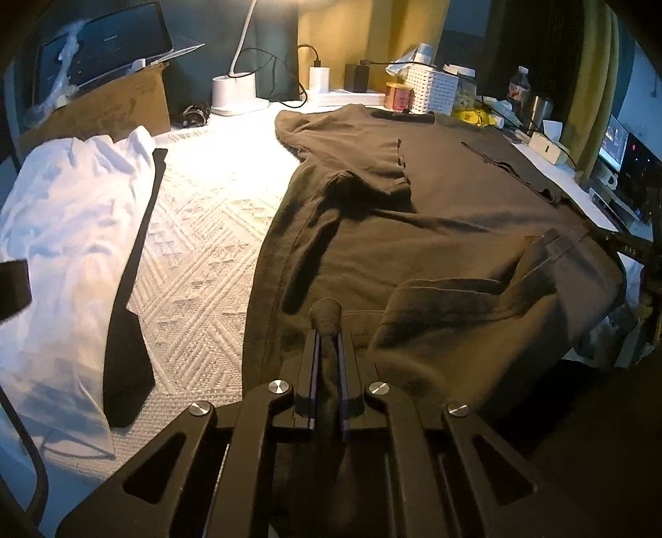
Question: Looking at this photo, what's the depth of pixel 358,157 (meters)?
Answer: 0.255 m

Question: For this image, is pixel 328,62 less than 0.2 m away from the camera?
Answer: No

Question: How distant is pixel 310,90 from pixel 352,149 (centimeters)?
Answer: 30.1 cm

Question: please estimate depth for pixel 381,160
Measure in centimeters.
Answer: 25.6 cm

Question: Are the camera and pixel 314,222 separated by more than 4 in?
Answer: Yes

